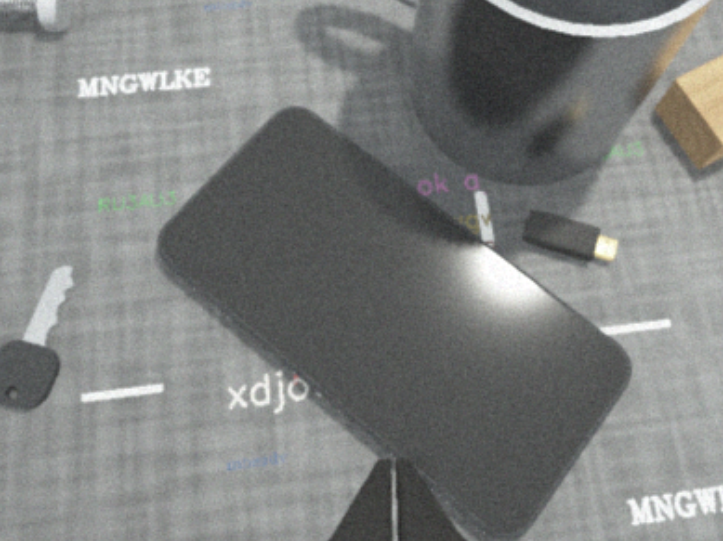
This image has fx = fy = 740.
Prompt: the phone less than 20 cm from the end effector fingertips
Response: Yes

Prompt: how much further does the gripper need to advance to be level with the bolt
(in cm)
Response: 15.1 cm more.

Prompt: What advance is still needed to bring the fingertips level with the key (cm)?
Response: That'd be 8.8 cm.

